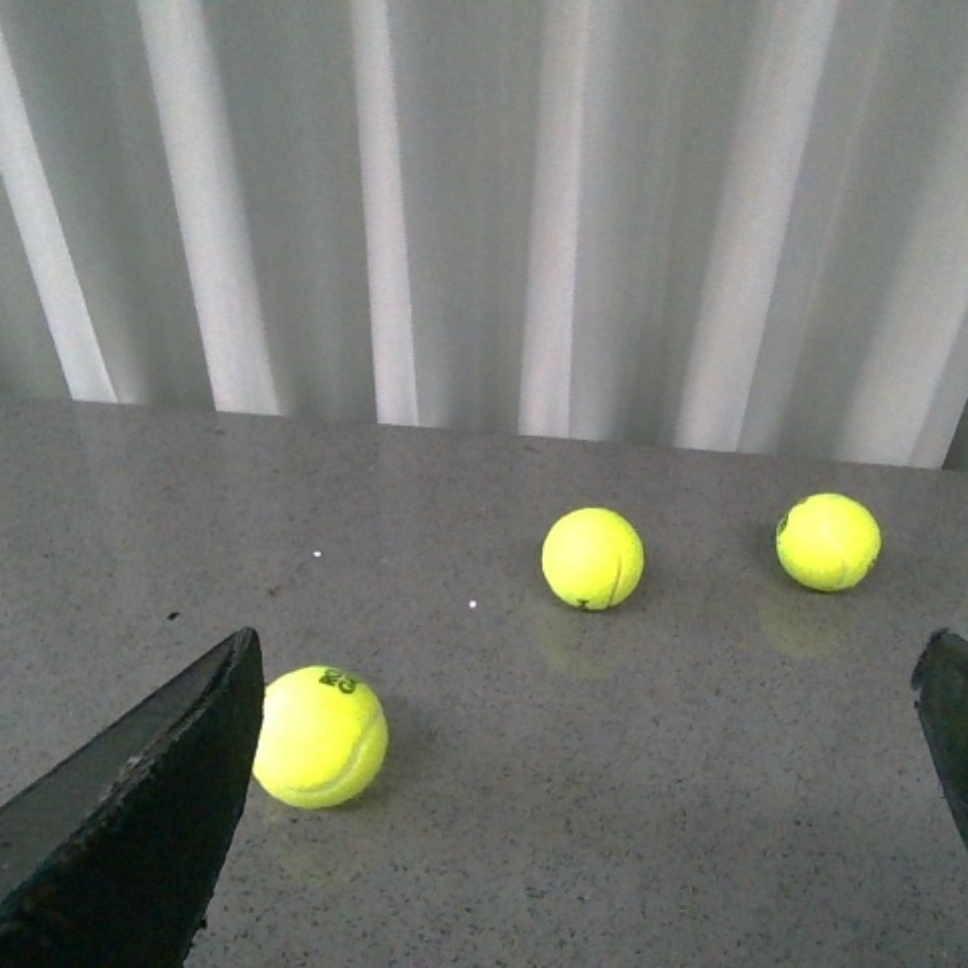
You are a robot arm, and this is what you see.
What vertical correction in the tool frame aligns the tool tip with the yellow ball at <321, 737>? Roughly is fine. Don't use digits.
Down by twenty-one centimetres
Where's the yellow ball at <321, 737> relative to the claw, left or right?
Left
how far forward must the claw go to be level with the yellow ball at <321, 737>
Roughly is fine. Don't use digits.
Eighteen centimetres
